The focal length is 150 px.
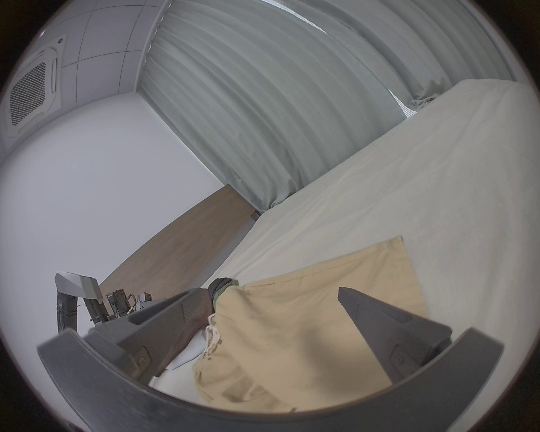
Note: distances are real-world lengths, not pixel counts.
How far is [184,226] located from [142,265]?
406 millimetres

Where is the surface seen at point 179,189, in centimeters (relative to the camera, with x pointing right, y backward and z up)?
(-81.4, -117.2, 24.3)

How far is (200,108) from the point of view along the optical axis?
1.079 m

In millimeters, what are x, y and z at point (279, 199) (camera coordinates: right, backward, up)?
(92, -1296, 146)

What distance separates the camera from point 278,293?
32.1 centimetres

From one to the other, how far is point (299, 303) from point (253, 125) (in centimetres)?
115.7

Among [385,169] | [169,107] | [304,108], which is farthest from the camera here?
[169,107]

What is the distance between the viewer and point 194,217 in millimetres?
1077

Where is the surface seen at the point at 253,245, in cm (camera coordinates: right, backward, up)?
(-8.8, -79.8, -16.1)

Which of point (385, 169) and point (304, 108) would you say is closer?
point (385, 169)

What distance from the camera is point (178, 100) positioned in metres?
1.077

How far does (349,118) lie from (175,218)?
56.49 inches

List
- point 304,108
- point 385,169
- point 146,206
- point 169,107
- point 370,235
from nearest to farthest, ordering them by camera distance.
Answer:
point 370,235, point 385,169, point 304,108, point 146,206, point 169,107

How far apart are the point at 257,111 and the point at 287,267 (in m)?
1.086

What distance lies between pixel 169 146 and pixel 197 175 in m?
0.474

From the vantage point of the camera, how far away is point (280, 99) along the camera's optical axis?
822 mm

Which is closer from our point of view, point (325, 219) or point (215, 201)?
point (325, 219)

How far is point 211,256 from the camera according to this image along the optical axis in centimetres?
102.5

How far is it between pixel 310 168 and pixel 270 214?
0.470 m

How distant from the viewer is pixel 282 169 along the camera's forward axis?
43.93 inches

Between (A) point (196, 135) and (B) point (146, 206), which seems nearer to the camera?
(B) point (146, 206)

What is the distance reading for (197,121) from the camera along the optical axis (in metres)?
1.158

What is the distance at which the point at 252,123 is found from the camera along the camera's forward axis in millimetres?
999
